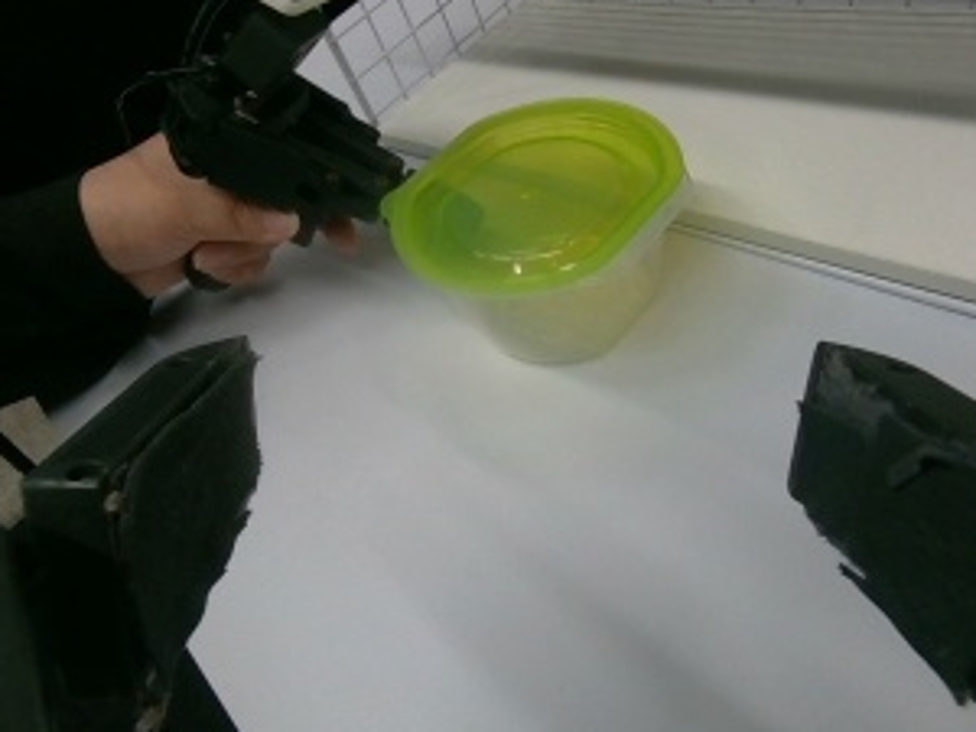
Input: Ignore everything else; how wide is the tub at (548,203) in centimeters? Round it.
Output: ~10 cm
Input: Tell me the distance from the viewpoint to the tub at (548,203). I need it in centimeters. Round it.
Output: ~25 cm
